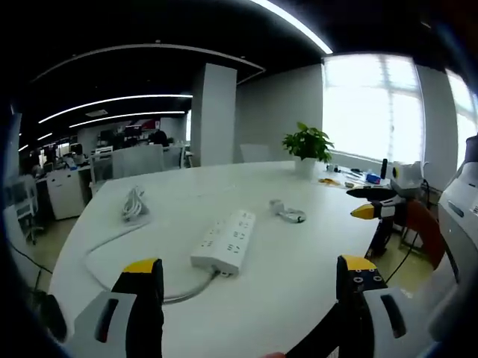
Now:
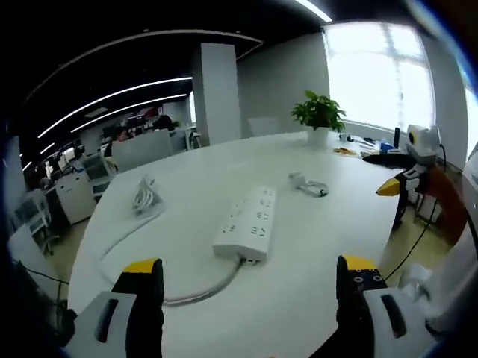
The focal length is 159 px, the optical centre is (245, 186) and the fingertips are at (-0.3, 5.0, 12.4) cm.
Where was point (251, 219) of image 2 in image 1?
[228, 237]
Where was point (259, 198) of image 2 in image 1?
[238, 219]
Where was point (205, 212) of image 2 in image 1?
[187, 227]
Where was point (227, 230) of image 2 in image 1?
[205, 244]
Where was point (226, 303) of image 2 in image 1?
[198, 308]
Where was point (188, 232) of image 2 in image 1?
[170, 243]
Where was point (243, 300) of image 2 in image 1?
[214, 306]
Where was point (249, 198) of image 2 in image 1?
[229, 218]
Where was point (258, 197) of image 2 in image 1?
[237, 218]
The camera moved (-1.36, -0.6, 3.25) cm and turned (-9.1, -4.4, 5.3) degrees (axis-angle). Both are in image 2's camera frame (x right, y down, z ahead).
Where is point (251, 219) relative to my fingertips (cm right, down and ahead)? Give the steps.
Same point in image 1: (228, 237)
Lens distortion: small
Without the rotation = (228, 237) rotated by (9.1, 4.4, -5.3) degrees = (244, 211)
Shift in y = 211 - 219 = -8 px, too small to triangulate
Depth ≈ 28.7 cm
Right of the camera = (x - centre x) * depth / focal length = (251 - 245) * 28.7 / 159 = 1.1 cm
Down from the camera = (y - centre y) * depth / focal length = (219 - 186) * 28.7 / 159 = 6.0 cm
Offset = (right, down, depth) - fingertips = (1.1, 6.0, 28.7) - (-0.3, 5.0, 12.4) = (1.4, 1.0, 16.3) cm
Would the fingertips close on that exact spot? no
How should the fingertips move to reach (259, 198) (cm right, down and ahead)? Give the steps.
Same point in image 1: (238, 219)
Lens distortion: small
Without the rotation = (238, 219) rotated by (9.1, 4.4, -5.3) degrees = (252, 193)
Shift in x = 252 - 259 = -7 px, too small to triangulate
Depth ≈ 35.3 cm
Right of the camera = (x - centre x) * depth / focal length = (259 - 245) * 35.3 / 159 = 3.1 cm
Down from the camera = (y - centre y) * depth / focal length = (198 - 186) * 35.3 / 159 = 2.7 cm
Offset = (right, down, depth) - fingertips = (3.1, 2.7, 35.3) - (-0.3, 5.0, 12.4) = (3.4, -2.3, 22.9) cm
Would the fingertips close on that exact spot? no
